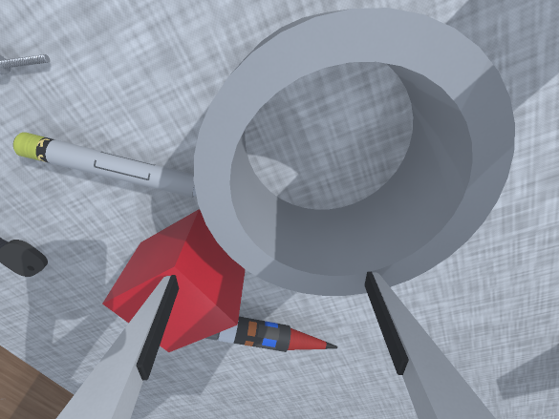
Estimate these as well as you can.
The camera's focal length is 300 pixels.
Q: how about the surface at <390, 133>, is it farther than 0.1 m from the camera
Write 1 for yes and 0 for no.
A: 1
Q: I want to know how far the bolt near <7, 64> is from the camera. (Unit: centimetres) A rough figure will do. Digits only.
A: 12
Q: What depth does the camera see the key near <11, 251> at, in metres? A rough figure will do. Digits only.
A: 0.17
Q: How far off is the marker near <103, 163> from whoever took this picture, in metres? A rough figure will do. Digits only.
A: 0.13
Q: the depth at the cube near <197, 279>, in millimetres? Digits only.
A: 130
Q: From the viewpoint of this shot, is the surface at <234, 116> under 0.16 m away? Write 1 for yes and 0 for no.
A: 1
